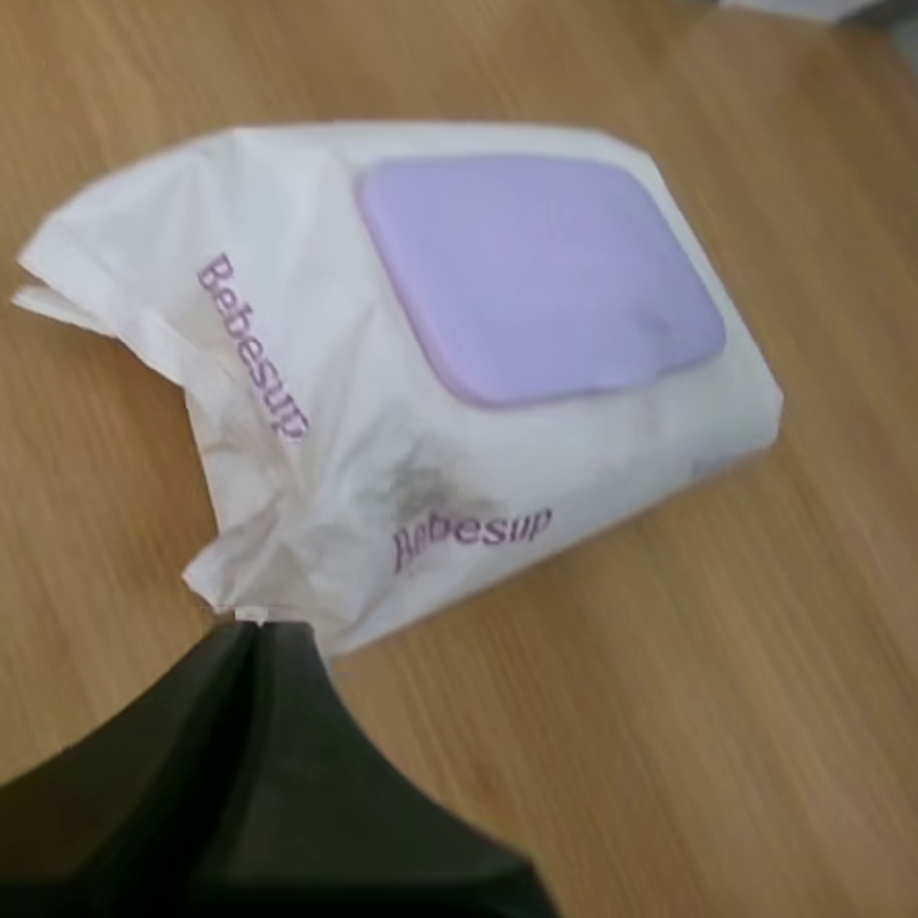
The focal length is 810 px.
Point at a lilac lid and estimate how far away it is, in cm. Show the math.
Pixel: (547, 285)
Edges: (493, 155), (597, 391)
Size in the image = sqrt((597 - 493)**2 + (391 - 155)**2) = 258 px
True size ~ 6.7 cm
Distance from the camera = focal length * true size / size in the image = 810 * 6.7 / 258 = 21.0 cm
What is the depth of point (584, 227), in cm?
21.2
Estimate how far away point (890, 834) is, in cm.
29.3
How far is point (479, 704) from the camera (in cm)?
23.5
